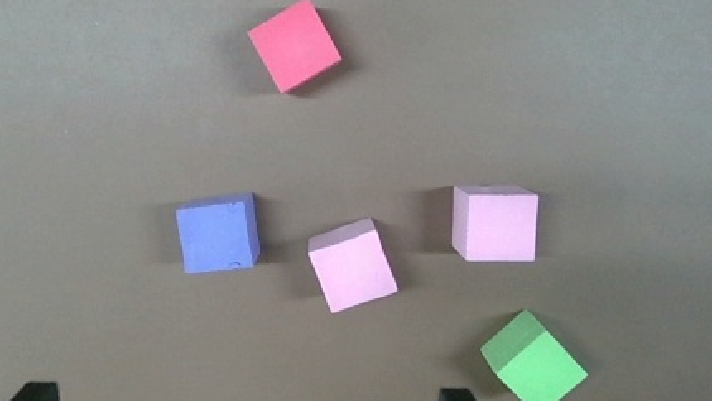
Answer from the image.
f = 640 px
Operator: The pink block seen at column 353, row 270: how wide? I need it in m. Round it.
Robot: Something like 0.06 metres.
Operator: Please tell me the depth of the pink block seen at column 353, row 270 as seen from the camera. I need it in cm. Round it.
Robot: I'd say 57 centimetres.
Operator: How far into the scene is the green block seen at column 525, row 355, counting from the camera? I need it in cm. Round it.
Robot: It's about 57 centimetres away.
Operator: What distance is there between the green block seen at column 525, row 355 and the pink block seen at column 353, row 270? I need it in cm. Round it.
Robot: Close to 17 centimetres.
